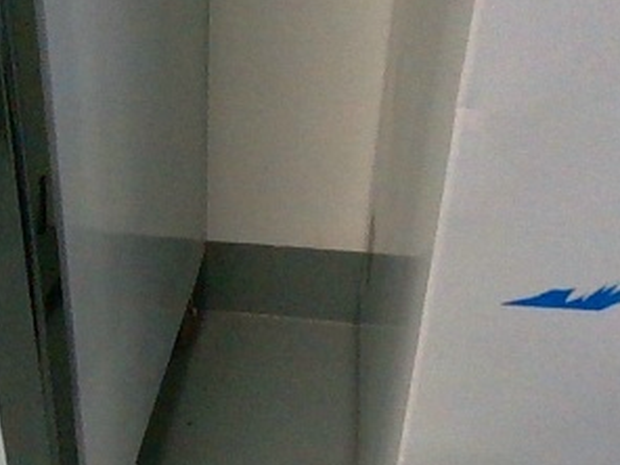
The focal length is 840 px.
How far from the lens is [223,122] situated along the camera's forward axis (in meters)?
0.82

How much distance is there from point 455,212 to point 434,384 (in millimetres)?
87

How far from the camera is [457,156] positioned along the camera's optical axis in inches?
13.64

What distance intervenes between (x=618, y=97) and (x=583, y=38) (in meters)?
0.03

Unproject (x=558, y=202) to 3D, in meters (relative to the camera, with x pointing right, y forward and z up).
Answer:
(0.097, 0.344, 0.011)

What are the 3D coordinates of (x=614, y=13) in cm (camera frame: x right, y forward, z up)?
(10.6, 31.2, 7.5)

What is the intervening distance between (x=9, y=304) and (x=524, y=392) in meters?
0.25

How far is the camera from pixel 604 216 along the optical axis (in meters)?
0.34

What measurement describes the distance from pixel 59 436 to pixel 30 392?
0.04 metres

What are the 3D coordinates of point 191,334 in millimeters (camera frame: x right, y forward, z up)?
(-133, 928, -114)

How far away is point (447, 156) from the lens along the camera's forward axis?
0.35 metres

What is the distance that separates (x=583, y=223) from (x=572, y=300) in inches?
1.47

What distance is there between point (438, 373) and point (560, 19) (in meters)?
0.16

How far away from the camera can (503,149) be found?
33.9 centimetres

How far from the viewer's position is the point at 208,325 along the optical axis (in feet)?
3.11

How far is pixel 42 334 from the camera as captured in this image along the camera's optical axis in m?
0.42

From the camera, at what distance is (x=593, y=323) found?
1.199 ft

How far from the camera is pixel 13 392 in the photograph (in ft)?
1.42
